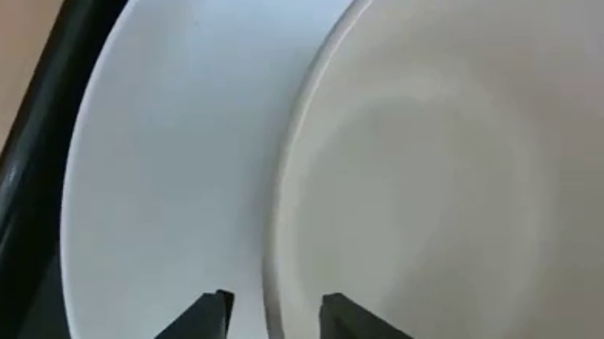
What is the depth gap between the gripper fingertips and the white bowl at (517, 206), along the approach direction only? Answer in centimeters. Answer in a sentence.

That'd be 8.0 centimetres.

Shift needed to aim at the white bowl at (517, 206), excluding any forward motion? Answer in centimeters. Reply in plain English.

Needs 9.2 centimetres right and 0.2 centimetres up to point at the white bowl at (517, 206).

